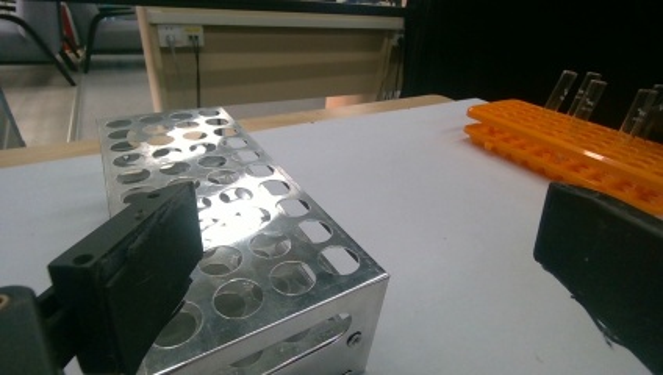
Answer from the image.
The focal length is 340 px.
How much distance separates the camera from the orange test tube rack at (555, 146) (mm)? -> approximately 386 mm
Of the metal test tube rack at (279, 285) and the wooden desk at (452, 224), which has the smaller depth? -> the metal test tube rack
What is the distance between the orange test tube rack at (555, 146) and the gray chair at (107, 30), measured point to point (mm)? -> approximately 4234 mm
